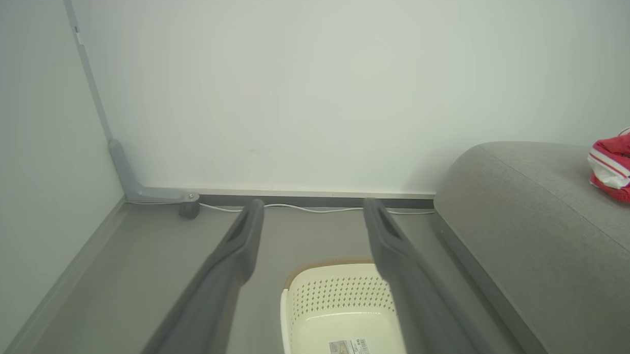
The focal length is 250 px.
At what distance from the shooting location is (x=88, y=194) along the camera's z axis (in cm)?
59.6

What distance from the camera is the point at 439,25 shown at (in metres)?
0.63

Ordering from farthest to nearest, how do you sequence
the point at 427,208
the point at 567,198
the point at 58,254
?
the point at 427,208
the point at 58,254
the point at 567,198

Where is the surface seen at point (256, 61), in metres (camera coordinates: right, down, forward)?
(-0.146, -0.290, 0.637)

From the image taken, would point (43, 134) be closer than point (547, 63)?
Yes

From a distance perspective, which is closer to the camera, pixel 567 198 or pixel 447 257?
pixel 567 198

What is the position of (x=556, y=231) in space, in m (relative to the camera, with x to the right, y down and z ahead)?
(0.438, 0.099, 0.425)

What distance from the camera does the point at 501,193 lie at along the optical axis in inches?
21.54

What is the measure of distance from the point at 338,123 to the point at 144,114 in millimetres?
534

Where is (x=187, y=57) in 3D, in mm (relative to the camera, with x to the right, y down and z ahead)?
(-309, -291, 616)

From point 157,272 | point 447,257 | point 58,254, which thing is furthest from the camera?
point 447,257

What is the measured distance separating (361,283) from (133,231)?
66.4 centimetres

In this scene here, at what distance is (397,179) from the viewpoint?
2.909ft

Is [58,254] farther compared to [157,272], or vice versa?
[157,272]

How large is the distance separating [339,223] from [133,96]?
69.0 centimetres

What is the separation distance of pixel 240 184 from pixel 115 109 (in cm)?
39.2

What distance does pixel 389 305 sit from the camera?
56.5 centimetres

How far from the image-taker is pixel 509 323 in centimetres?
51.6

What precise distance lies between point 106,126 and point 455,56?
949mm

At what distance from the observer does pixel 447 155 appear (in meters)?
0.85

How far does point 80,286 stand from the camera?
1.842ft

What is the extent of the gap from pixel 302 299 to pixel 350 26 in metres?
0.64

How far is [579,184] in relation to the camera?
45.8cm
